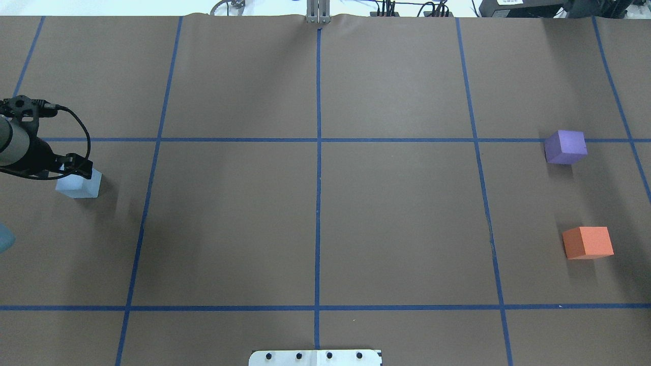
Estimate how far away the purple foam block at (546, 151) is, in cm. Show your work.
Opposite edges: (545, 139), (548, 163)
Physical span ≈ 6.2 cm
Apparent span = √((548 − 545)² + (163 − 139)²) = 24 px
Focal length ≈ 360 px
Depth = focal length × physical span / apparent span = 360 × 6.2 / 24 = 93.0 cm
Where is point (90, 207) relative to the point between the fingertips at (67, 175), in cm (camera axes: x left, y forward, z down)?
-0.9, 6.1, 7.3
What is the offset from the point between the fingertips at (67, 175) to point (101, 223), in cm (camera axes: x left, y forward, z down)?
-4.1, 5.3, 10.9
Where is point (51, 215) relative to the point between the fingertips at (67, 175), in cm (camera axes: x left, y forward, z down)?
7.9, 5.7, 9.1
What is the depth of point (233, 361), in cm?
71.8
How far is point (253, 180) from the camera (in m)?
0.860
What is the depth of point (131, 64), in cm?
97.6
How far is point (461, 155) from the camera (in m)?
0.891
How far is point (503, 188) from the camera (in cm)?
85.9
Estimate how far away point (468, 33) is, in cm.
102.8
